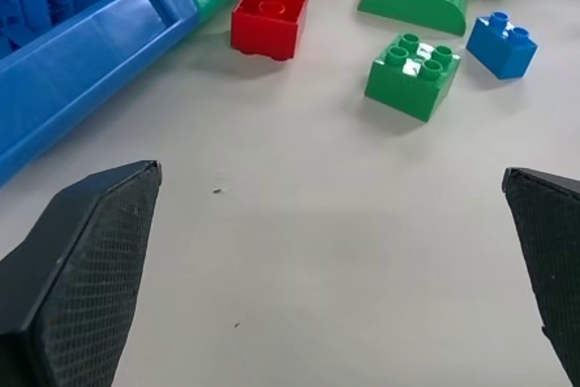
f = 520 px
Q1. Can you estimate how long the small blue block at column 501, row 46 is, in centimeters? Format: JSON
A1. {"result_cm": 3.6}

